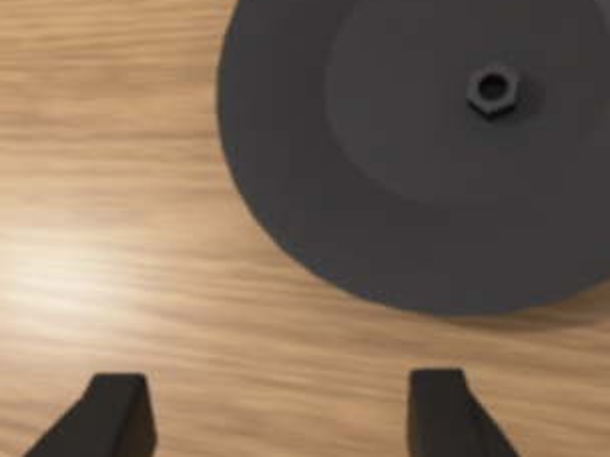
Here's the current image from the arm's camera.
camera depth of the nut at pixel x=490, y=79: 21.9 centimeters
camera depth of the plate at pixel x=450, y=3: 23.6 centimeters
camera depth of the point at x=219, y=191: 25.2 centimeters
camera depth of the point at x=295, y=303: 23.1 centimeters
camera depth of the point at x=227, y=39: 24.9 centimeters
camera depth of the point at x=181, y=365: 23.9 centimeters
